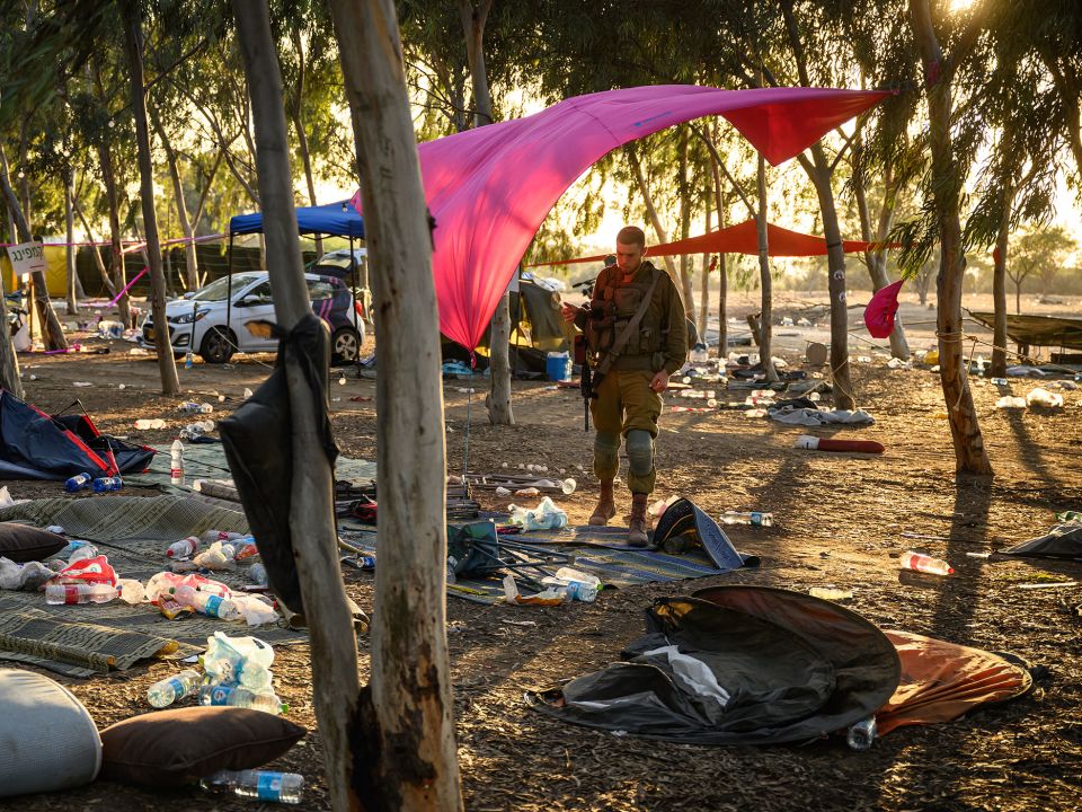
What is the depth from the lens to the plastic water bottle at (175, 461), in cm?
966.4
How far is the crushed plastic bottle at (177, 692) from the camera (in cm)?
448.4
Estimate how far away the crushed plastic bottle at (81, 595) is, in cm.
590.6
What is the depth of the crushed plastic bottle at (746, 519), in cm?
846.9
